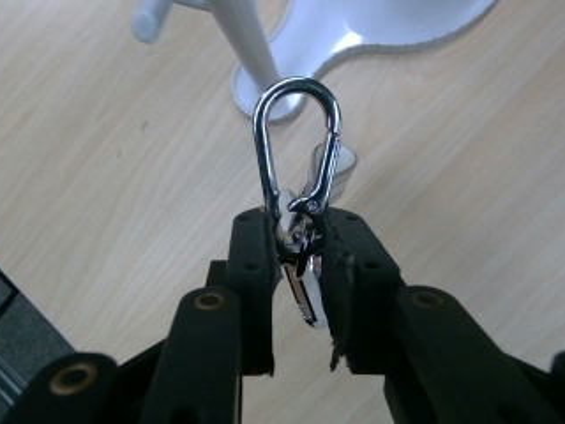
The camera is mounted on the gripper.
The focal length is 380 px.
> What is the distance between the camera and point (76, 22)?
33.5 cm from the camera.
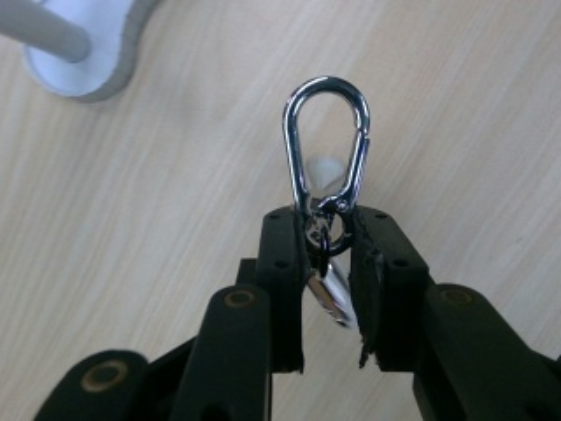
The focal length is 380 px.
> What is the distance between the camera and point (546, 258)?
21.4 cm from the camera.
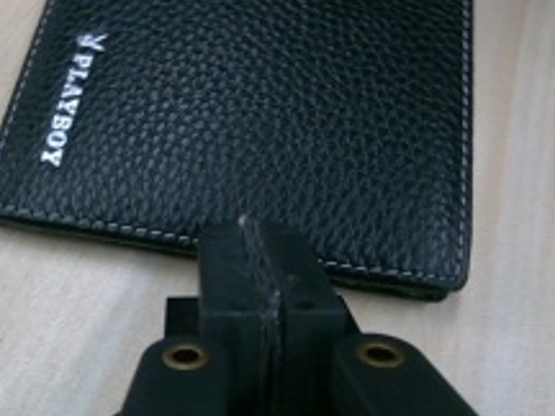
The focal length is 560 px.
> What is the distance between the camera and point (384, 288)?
12.8 cm from the camera.
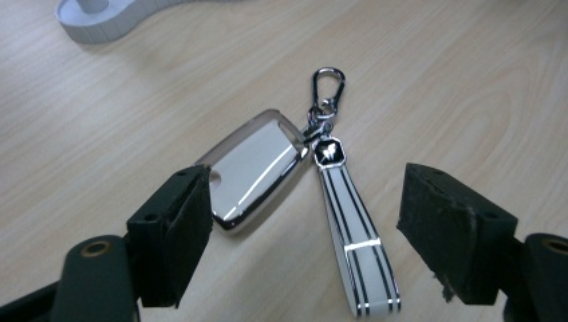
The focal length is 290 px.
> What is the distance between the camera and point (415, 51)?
21.1 cm from the camera.
